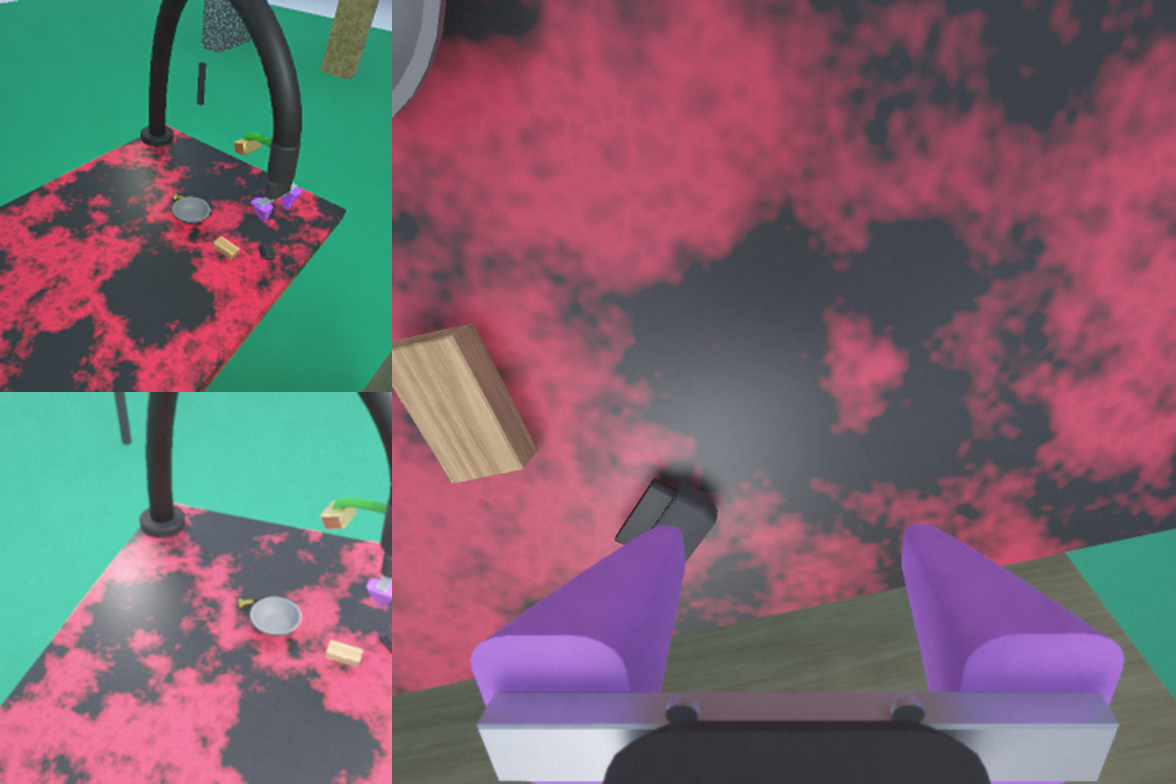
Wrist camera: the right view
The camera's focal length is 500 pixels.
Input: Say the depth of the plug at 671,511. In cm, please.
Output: 17.5
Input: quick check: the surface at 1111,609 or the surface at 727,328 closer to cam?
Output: surface at 727,328
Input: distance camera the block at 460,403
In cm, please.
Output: 15.2
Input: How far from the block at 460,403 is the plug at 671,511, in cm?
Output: 7.4
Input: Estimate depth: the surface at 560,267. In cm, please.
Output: 14.8
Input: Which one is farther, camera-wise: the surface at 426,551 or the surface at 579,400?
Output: surface at 426,551
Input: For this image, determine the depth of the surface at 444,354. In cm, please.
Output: 14.5
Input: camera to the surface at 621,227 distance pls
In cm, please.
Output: 14.3
